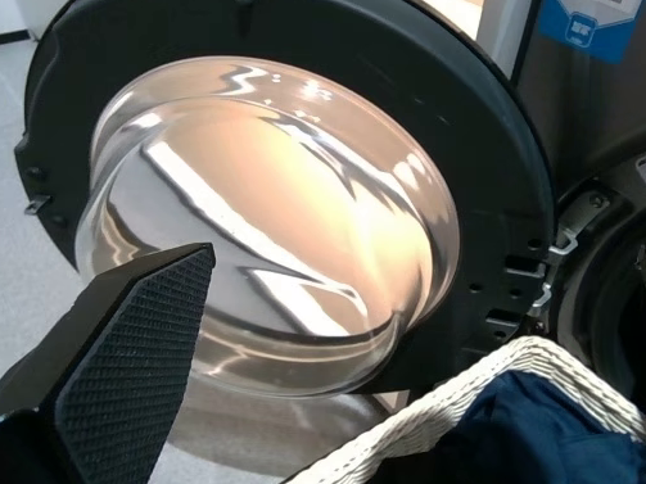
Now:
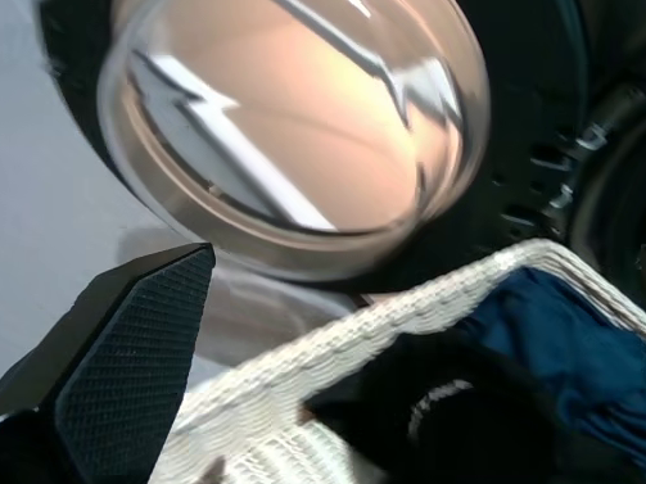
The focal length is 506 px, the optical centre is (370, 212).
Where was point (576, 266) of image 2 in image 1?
[564, 361]
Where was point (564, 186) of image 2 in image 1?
[543, 284]
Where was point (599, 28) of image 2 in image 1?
[559, 142]
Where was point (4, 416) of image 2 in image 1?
on the gripper
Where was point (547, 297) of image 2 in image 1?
[535, 405]
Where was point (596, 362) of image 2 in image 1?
[589, 476]
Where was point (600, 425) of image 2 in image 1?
out of view
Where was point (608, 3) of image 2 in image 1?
[564, 120]
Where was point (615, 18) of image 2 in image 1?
[573, 134]
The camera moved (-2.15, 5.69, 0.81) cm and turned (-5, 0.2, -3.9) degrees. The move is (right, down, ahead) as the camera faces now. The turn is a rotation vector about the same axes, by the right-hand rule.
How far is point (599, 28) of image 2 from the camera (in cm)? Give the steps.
Match in image 1: (559, 142)
Lens distortion: small
With the camera's turn undone = (559, 142) rotated by (5, -0.2, 3.9) degrees = (566, 110)
Parallax in y = 110 − 28 = 82 px
Pixels from centre = 110 − 212 = -102 px
Depth = (focal length × move down − pixels from centre × move ahead) ÷ parallax = (506 × 5.69 − (-102) × 0.81) ÷ 82 = (2879.14 − (-82.62)) ÷ 82 = 2961.76 ÷ 82 = 36.1 cm
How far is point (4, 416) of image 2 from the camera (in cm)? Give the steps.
Match in image 1: it moves with the camera, so can't triangulate
Depth ≈ 5.7 cm
